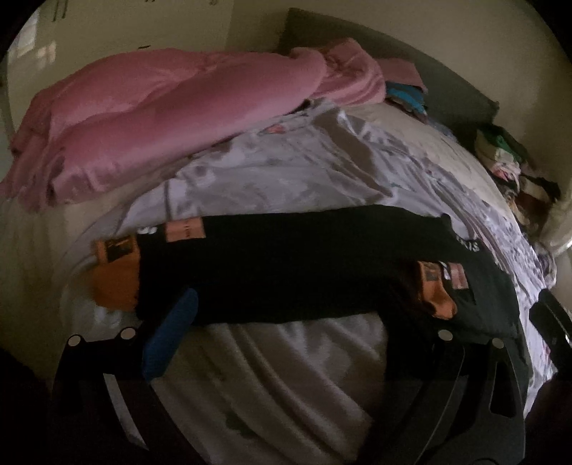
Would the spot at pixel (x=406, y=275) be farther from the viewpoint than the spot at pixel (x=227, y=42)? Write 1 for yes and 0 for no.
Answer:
0
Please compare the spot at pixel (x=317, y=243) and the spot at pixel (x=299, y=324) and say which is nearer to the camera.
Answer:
The closer one is the spot at pixel (x=299, y=324).
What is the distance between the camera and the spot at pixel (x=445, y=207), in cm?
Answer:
Close to 41.4 centimetres.
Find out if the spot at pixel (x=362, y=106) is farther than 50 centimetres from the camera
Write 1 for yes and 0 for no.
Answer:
1
